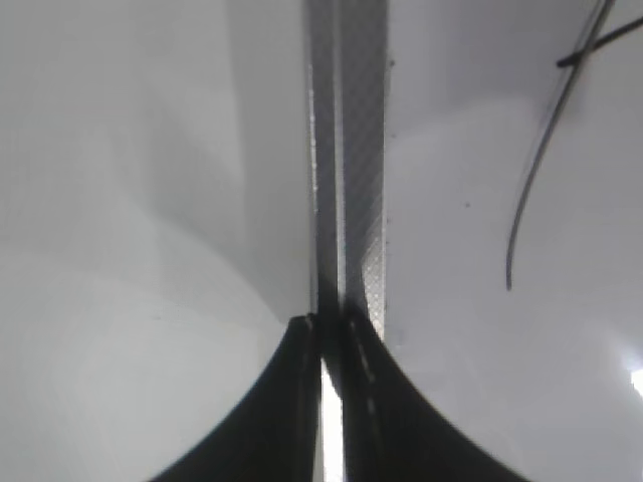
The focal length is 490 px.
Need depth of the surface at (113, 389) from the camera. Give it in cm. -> 13.4 cm
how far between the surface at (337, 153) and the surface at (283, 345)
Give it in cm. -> 4.4 cm
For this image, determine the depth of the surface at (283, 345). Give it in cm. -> 10.1 cm
